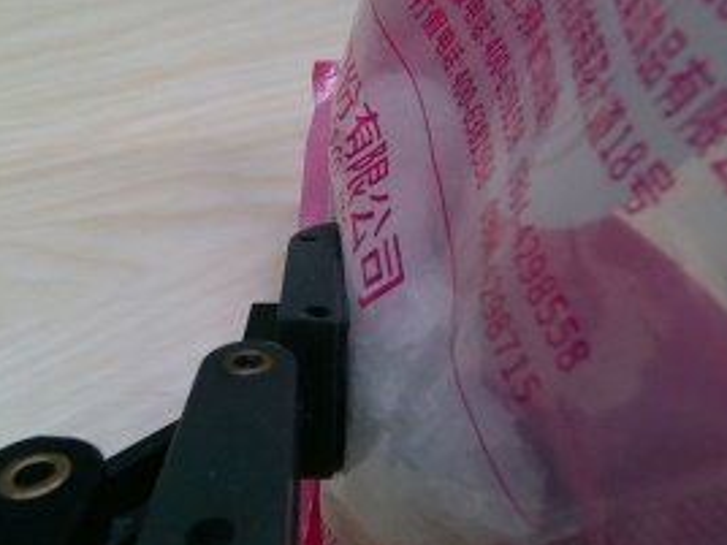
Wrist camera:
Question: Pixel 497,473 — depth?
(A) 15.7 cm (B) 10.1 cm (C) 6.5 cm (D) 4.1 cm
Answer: (C) 6.5 cm

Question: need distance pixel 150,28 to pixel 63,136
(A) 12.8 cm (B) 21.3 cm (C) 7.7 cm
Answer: (C) 7.7 cm

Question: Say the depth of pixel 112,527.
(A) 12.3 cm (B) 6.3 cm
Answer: (B) 6.3 cm

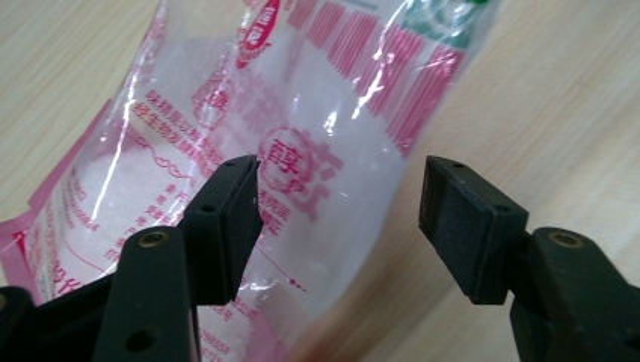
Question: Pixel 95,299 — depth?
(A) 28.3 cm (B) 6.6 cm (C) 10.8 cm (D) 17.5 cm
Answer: (B) 6.6 cm

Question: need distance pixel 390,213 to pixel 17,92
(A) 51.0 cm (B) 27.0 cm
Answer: (B) 27.0 cm

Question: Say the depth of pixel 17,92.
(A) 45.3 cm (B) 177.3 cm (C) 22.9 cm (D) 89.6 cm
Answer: (C) 22.9 cm

